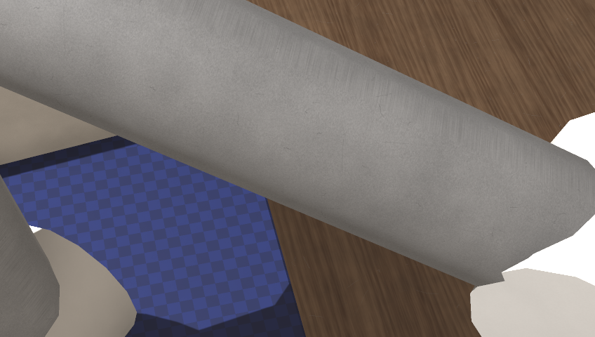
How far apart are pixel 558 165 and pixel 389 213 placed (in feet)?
0.287

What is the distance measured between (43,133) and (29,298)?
0.303m

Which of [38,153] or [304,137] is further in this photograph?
[38,153]

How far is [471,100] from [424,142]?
71.82 inches

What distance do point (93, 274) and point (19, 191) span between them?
253mm

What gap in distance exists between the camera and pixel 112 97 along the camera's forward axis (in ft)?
1.306

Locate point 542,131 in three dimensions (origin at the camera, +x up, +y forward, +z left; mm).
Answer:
(84, 2157, -562)

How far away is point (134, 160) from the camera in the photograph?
867 millimetres

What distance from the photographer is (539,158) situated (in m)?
0.444

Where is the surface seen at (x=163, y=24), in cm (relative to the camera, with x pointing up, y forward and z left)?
(6.0, 39.3, 5.6)

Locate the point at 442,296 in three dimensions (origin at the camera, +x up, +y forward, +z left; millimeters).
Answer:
(-256, 1881, -290)

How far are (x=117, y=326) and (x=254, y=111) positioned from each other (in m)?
0.287

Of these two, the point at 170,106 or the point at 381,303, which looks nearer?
the point at 170,106

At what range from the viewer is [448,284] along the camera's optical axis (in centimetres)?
189.8

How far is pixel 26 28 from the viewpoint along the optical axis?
382mm

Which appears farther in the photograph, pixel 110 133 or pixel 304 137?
pixel 110 133

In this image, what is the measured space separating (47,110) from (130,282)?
6.72 inches

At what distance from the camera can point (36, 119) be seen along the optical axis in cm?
83.0

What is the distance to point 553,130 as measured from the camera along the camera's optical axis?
2.160 m

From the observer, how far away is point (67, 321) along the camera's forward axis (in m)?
0.602

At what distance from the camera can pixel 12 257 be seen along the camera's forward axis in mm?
549

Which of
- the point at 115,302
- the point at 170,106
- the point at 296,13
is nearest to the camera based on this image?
the point at 170,106

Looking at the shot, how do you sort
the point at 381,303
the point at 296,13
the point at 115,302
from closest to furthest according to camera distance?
1. the point at 115,302
2. the point at 381,303
3. the point at 296,13
